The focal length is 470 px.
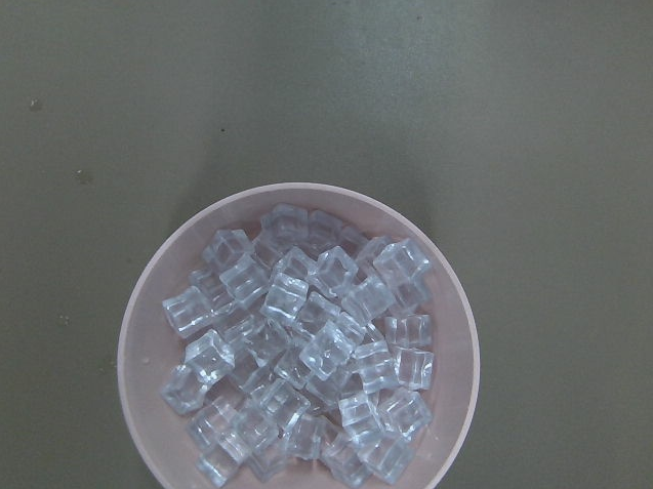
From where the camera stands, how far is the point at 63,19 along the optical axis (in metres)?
0.368

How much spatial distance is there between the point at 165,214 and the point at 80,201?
0.067 meters

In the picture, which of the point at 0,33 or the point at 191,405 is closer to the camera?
the point at 191,405

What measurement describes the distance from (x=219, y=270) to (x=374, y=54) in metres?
0.201

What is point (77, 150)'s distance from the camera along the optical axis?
1.195ft

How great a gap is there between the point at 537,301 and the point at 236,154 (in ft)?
0.825

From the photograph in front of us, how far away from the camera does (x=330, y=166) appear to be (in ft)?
1.177

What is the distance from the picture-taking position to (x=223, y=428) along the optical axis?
298 mm

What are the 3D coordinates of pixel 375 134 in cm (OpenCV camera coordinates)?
(3.7, -8.3, 35.9)

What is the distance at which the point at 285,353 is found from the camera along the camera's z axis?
0.291 metres

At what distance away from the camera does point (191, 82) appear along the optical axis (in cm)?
36.4

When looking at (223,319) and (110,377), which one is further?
(110,377)

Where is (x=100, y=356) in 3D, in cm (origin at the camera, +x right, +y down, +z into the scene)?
(-17.0, 8.4, 35.8)

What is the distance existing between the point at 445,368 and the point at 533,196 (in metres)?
0.153

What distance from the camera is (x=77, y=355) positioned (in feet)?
1.178

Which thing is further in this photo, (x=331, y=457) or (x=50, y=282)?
(x=50, y=282)

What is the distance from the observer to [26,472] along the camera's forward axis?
35.6 cm

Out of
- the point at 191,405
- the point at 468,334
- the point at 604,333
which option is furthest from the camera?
the point at 604,333

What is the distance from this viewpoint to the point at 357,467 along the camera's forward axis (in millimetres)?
289

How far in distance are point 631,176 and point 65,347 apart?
0.446 metres

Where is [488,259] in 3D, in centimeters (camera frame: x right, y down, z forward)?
(12.1, 1.1, 35.4)

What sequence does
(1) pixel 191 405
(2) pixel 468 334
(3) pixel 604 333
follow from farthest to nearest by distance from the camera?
(3) pixel 604 333 > (1) pixel 191 405 > (2) pixel 468 334

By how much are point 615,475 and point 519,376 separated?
10.0 cm
